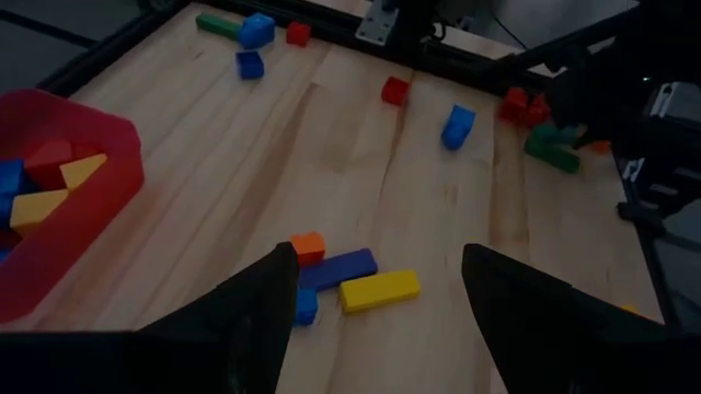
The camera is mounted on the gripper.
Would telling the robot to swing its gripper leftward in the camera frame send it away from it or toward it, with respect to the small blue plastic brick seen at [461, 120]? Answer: away from it
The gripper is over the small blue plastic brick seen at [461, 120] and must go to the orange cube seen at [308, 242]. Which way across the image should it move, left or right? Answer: left
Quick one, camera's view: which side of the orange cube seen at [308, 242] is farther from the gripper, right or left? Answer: left
